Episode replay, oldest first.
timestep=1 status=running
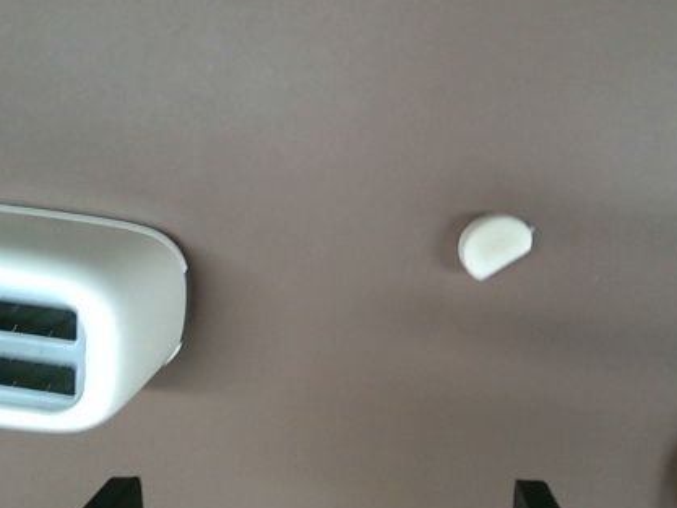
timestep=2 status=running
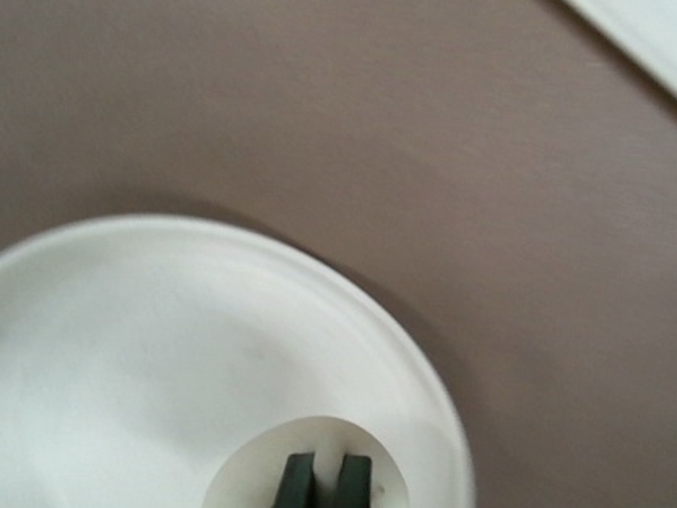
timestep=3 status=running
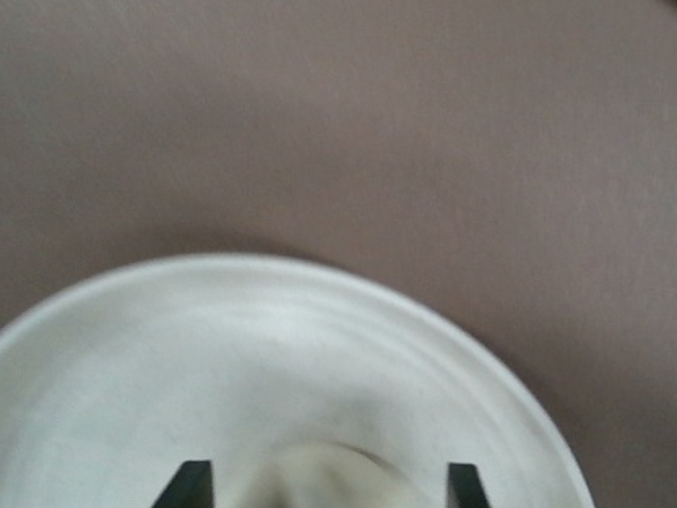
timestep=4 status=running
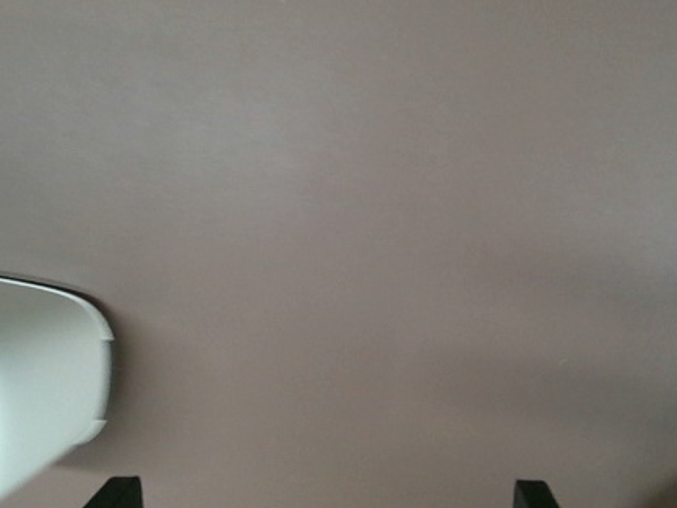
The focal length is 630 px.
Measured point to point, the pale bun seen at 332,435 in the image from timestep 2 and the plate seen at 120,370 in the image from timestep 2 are 3.9 inches apart.
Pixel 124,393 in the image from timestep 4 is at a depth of 21.4 inches.
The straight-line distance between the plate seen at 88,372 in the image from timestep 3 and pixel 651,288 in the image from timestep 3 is 6.4 inches.
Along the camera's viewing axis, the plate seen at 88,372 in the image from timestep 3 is 7.2 inches out.
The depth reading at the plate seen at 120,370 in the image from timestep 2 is 8.9 inches.
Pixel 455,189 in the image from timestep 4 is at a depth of 19.6 inches.
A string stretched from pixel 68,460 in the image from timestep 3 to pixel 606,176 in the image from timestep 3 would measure 7.0 inches.
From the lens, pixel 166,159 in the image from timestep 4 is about 20.5 inches away.
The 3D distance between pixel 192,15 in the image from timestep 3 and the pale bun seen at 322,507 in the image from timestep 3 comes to 5.8 inches.
